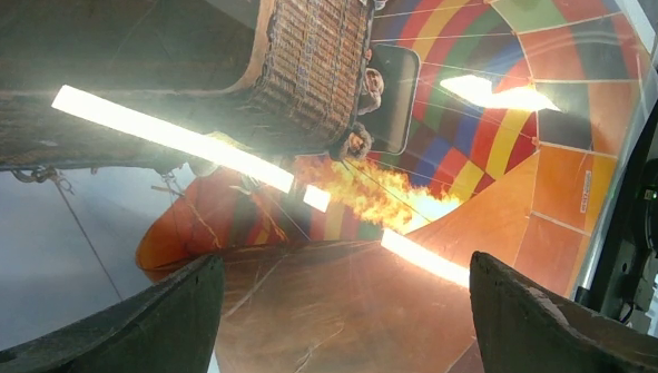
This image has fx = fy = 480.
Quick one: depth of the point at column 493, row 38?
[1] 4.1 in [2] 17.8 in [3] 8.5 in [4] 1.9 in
3
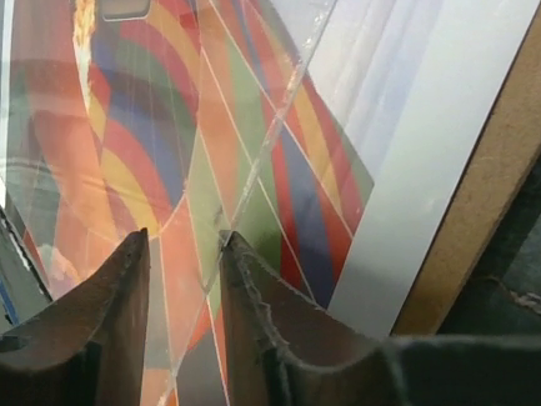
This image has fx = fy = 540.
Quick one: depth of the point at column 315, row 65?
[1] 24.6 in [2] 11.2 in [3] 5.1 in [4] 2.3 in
3
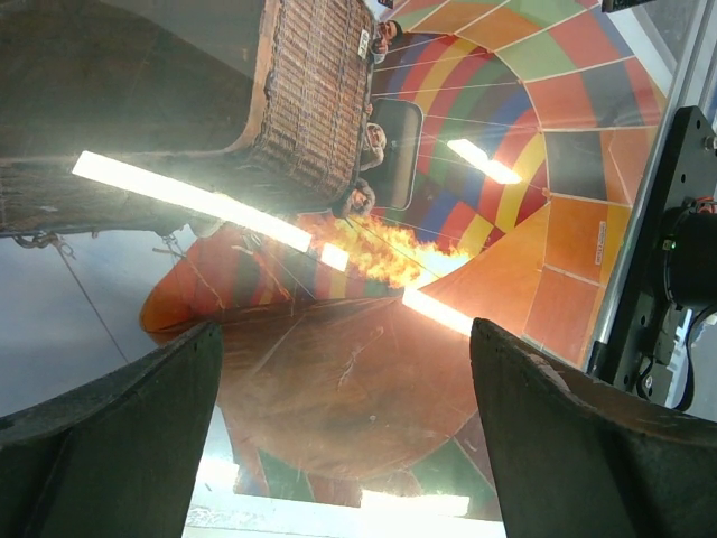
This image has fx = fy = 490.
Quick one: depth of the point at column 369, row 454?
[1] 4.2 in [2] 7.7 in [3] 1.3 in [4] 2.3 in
2
